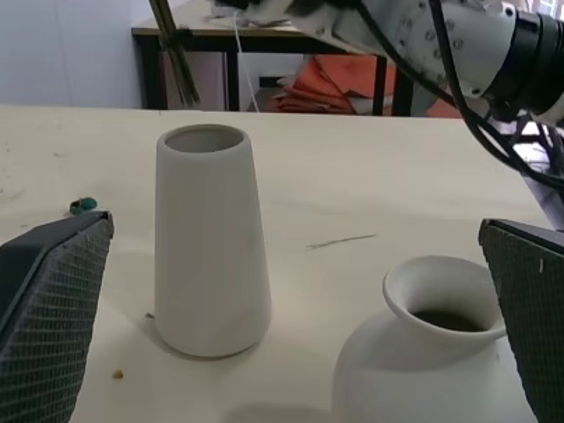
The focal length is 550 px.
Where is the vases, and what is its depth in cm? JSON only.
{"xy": [211, 239], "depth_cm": 31.6}
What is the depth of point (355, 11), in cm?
32.4
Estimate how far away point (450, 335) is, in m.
0.173
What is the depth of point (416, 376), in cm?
18.8
